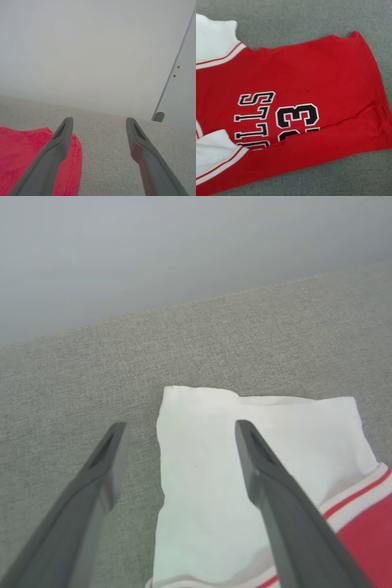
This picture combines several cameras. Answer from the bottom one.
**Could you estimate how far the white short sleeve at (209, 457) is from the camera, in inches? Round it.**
Approx. 7 inches.

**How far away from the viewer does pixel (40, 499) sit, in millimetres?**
Approx. 178 millimetres.

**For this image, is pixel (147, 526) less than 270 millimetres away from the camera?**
Yes.

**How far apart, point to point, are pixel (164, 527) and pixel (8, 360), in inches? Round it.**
Approx. 7 inches.

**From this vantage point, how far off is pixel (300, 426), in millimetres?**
Approx. 200 millimetres.

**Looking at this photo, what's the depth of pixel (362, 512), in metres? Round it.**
Approx. 0.18 metres.

